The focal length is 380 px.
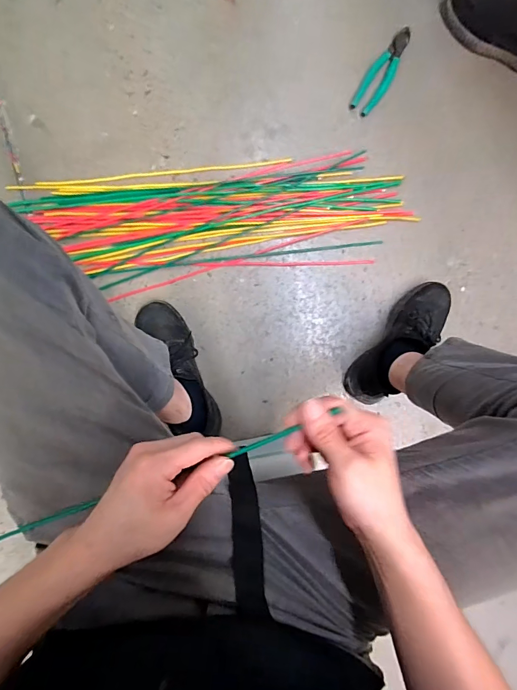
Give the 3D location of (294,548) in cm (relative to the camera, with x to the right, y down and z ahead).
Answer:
(4.0, 22.1, 41.5)

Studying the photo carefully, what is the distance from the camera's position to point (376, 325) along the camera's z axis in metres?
0.790

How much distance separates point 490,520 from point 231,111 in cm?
78.1

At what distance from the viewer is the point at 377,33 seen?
2.548ft

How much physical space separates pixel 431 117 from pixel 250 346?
2.031ft

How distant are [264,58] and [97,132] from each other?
0.354 metres

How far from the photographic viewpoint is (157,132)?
0.757 meters

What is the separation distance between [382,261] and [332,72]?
0.394 metres

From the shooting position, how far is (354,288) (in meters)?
0.782

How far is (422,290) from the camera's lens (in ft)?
2.531

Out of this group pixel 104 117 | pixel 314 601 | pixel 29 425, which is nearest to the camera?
pixel 29 425

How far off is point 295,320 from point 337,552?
0.460 meters

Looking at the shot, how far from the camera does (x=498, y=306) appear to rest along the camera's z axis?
0.803m

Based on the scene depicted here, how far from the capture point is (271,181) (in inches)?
30.10

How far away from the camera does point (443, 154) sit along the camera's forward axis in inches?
31.68

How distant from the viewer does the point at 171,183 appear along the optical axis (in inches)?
29.99

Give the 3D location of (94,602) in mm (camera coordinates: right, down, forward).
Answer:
(-143, 224, 337)

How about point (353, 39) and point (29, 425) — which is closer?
point (29, 425)

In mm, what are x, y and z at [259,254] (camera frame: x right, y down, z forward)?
(3, -183, 774)

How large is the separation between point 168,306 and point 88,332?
1.099 ft

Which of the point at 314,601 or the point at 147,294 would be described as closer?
the point at 314,601

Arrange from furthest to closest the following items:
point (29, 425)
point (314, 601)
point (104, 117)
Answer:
point (104, 117)
point (314, 601)
point (29, 425)

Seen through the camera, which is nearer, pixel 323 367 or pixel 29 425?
pixel 29 425
